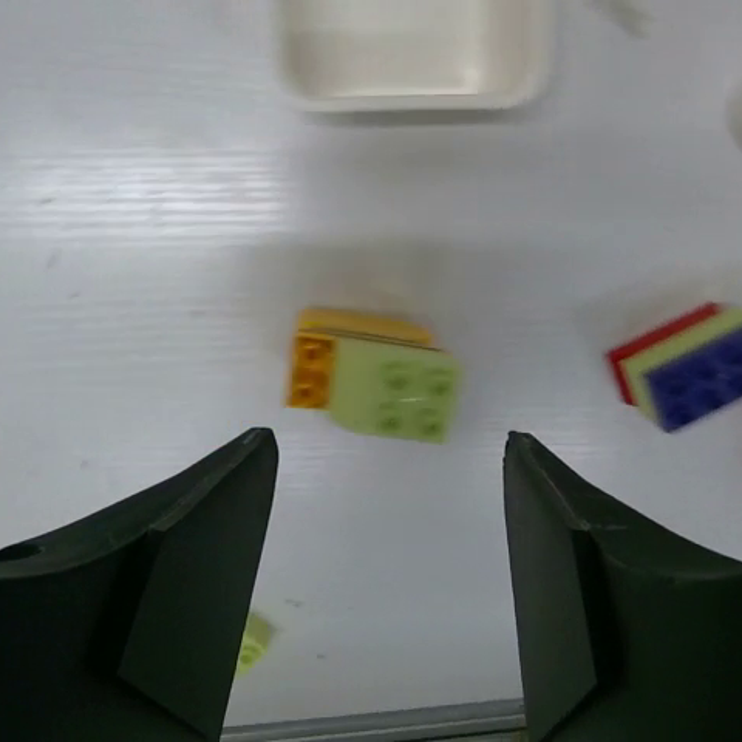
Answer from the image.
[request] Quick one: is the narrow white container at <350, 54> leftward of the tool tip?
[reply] Yes.
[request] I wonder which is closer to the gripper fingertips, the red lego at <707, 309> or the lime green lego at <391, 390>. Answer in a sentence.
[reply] That would be the lime green lego.
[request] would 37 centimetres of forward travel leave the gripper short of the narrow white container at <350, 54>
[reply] No.
